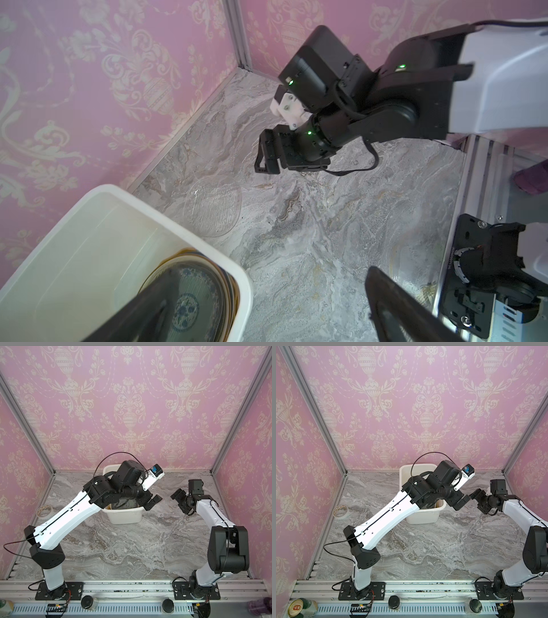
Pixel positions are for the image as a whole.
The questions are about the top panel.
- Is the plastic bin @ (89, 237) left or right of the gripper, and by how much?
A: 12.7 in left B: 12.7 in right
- A: 12.7 in left
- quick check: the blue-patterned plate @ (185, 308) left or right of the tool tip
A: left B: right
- A: left
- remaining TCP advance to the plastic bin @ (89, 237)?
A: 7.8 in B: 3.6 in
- A: 7.8 in
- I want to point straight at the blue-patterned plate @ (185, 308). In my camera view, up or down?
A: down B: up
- A: down
